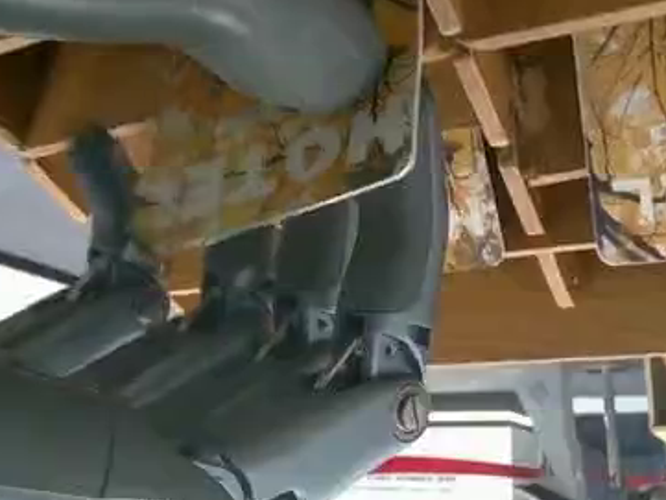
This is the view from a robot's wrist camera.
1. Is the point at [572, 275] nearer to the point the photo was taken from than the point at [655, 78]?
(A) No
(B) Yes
A
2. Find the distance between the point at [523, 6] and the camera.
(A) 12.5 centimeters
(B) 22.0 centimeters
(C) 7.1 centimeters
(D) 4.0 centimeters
A
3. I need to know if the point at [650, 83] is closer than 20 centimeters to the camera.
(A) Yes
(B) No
A
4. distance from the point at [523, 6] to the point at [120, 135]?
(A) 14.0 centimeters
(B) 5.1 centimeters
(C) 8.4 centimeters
C
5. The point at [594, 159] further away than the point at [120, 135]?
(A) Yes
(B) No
B
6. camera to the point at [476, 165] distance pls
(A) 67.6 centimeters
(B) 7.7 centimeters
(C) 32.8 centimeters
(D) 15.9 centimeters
D
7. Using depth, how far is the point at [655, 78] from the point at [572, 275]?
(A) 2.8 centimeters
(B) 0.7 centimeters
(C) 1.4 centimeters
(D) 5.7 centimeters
D
